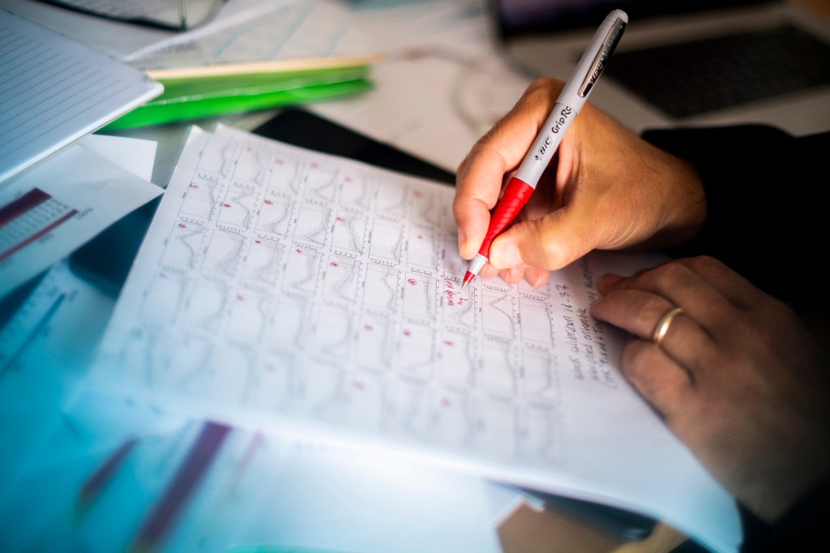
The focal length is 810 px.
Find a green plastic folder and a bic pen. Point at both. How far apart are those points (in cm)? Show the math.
Green plastic folder: pixel (244, 93), depth ≈ 43.1 cm
Bic pen: pixel (552, 135), depth ≈ 35.6 cm
Gap across the image ≈ 15.6 cm
Depth gap = 43.1 - 35.6 = 7.5 cm
Distance = sqrt(gap across the image^2 + depth gap^2) = sqrt(15.6^2 + 7.5^2) = 17.3 cm
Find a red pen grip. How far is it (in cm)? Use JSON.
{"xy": [506, 211], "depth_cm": 35.3}
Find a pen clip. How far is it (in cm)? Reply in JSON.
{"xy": [602, 57], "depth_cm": 36.4}
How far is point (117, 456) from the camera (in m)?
0.281
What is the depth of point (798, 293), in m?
0.380
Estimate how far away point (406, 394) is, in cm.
30.6
